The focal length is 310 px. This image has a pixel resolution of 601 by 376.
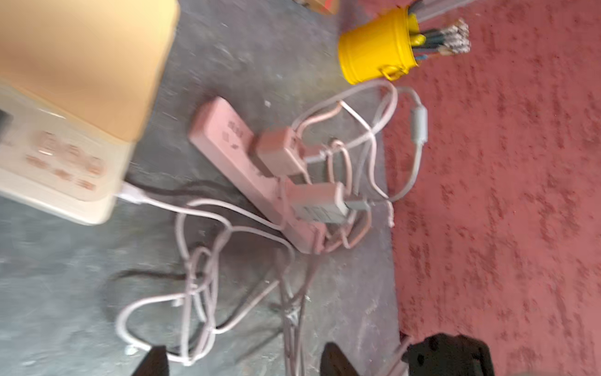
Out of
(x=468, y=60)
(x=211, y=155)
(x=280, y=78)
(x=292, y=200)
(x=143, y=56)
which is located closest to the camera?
(x=143, y=56)

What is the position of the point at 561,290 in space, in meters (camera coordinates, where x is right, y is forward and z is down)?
(0.482, 0.695, 0.181)

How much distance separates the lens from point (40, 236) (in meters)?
0.166

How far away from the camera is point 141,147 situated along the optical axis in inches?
9.11

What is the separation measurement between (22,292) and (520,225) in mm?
822

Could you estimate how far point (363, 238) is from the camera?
625 mm

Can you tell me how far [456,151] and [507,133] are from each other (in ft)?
0.303

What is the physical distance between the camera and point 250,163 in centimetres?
30.7

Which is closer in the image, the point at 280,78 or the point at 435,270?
the point at 280,78

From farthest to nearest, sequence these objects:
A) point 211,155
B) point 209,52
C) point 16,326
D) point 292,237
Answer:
1. point 292,237
2. point 209,52
3. point 211,155
4. point 16,326

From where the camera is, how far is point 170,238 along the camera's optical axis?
0.817 feet

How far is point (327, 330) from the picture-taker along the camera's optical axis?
472 millimetres

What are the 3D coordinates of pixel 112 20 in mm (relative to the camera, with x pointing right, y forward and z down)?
(-123, 183, -103)

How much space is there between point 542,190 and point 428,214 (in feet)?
0.672

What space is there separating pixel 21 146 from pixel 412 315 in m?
0.850

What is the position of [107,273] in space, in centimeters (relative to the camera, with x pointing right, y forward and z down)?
(-13.7, 20.0, 5.7)

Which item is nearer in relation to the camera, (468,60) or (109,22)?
(109,22)

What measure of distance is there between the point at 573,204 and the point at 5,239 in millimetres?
856

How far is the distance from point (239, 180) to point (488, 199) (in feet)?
2.080

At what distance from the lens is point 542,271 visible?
27.86 inches

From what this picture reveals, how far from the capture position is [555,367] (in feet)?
2.292

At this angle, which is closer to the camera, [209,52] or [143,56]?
[143,56]

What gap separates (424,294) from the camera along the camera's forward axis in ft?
2.656
